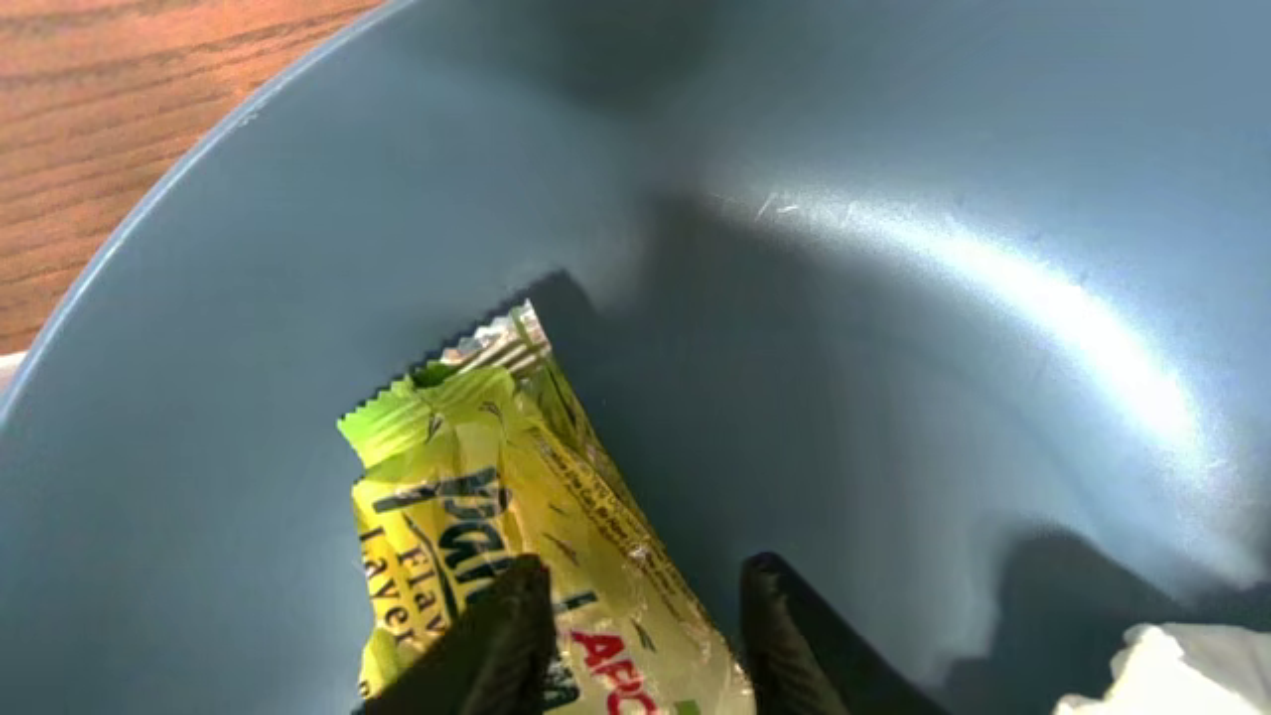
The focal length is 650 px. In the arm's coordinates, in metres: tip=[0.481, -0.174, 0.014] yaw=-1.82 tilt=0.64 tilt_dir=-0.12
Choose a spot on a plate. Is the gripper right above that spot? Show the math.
Plate: pixel (896, 298)
Going straight down, the gripper lands at: (634, 587)
Gap right in the picture: about 0.042 m
Gap up in the picture: about 0.046 m
Picture right, in the arm's axes = (cos(yaw), sin(yaw)) = (cos(-1.82), sin(-1.82)) = (-0.247, -0.969)
Picture up, in the arm's axes = (-sin(yaw), cos(yaw)) = (0.969, -0.247)
Move = gap right * picture right + gap up * picture up = 0.042 * (-0.247, -0.969) + 0.046 * (0.969, -0.247) = (0.034, -0.052) m
Goal = tip + move = (0.481, -0.174) + (0.034, -0.052) = (0.515, -0.226) m
Length of the move = sqrt(0.034^2 + (-0.052)^2) = 0.062 m
Lined up (within 0.02 m)? 0.062 >= 0.02, so no
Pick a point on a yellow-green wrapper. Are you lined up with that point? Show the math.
Yellow-green wrapper: pixel (529, 519)
Going straight down, the gripper lands at: (634, 587)
Gap right in the picture: about -0.014 m
Gap up in the picture: about 0.010 m
Picture right, in the arm's axes = (cos(yaw), sin(yaw)) = (cos(-1.82), sin(-1.82)) = (-0.247, -0.969)
Picture up, in the arm's axes = (-sin(yaw), cos(yaw)) = (0.969, -0.247)
Move = gap right * picture right + gap up * picture up = -0.014 * (-0.247, -0.969) + 0.010 * (0.969, -0.247) = (0.013, 0.011) m
Goal = tip + move = (0.481, -0.174) + (0.013, 0.011) = (0.494, -0.163) m
Length of the move = sqrt(0.013^2 + 0.011^2) = 0.017 m
Lined up (within 0.02 m)? 0.017 < 0.02, so yes
